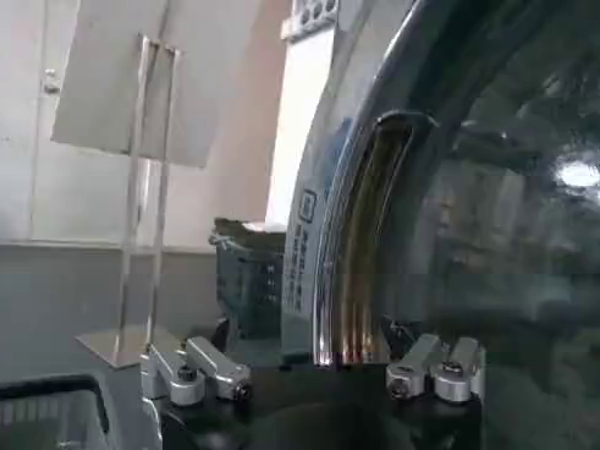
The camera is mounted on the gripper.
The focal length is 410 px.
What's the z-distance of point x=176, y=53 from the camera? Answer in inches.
about 53.0 inches
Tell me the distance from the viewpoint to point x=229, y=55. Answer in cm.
about 147.1 centimetres
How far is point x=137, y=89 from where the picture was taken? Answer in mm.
about 1325 millimetres
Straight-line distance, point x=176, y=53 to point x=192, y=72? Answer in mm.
about 85 millimetres
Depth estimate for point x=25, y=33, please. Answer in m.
about 2.787 metres
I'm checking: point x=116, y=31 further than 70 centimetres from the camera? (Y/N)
Y
